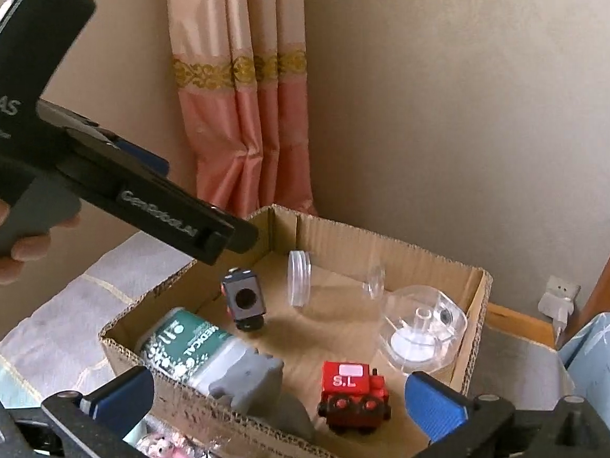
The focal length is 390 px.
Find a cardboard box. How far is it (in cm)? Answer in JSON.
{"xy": [336, 327], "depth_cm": 37.8}
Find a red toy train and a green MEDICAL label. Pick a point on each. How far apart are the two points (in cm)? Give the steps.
Red toy train: pixel (353, 396), depth ≈ 27.9 cm
Green MEDICAL label: pixel (184, 341), depth ≈ 29.9 cm
Gap across the image ≈ 13.5 cm
Depth gap = 29.9 - 27.9 = 2.0 cm
Straight-line distance = √(gap across the image² + depth gap²) = √(13.5² + 2.0²) = 13.6 cm
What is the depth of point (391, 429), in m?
0.285
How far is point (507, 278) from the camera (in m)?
0.856
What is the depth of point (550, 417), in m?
0.071
